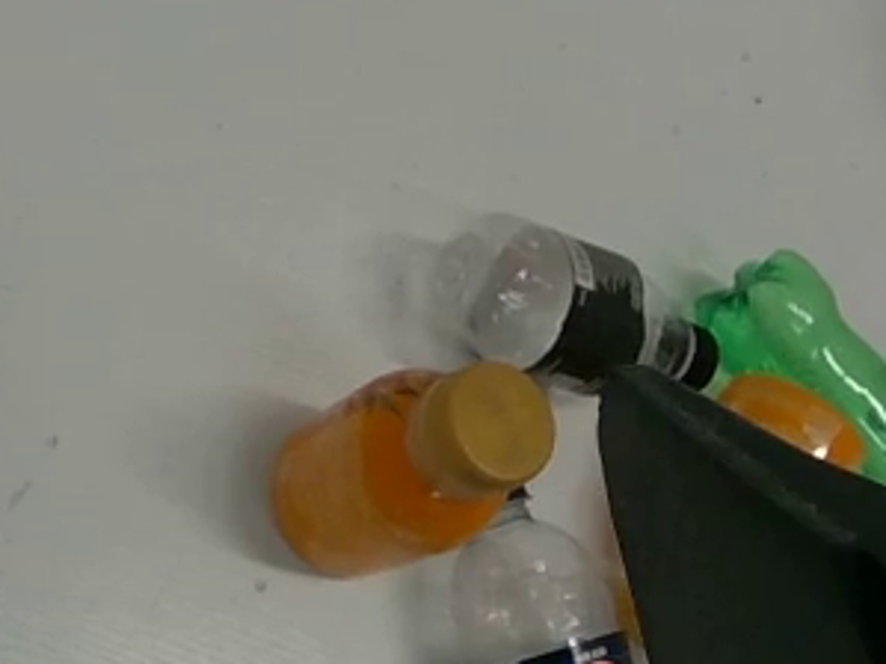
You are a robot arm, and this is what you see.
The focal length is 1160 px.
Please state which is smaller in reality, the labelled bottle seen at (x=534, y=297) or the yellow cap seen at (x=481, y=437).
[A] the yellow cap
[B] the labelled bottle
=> [A]
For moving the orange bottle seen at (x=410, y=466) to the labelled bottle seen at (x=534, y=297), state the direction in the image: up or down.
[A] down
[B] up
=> [B]
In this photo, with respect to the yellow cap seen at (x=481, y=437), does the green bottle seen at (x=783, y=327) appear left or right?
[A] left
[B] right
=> [B]
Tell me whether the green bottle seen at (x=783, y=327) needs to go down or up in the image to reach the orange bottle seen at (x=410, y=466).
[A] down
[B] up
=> [A]
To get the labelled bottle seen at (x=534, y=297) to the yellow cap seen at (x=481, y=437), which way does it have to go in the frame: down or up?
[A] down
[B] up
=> [A]
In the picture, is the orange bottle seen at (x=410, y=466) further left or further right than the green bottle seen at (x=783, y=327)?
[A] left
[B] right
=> [A]
